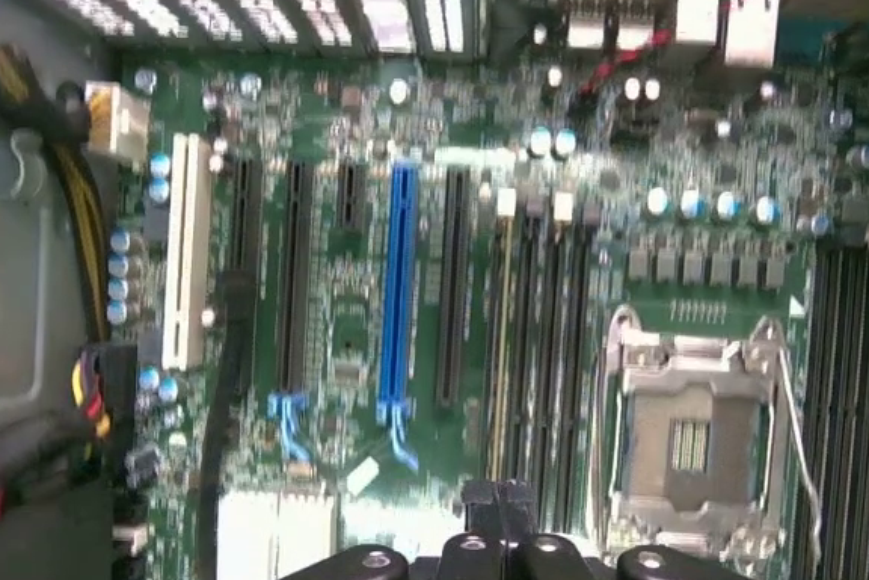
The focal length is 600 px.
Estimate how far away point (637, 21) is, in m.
0.214
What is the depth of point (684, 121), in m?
0.230
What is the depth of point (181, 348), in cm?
22.1
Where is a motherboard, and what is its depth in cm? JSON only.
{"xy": [531, 278], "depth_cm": 23.0}
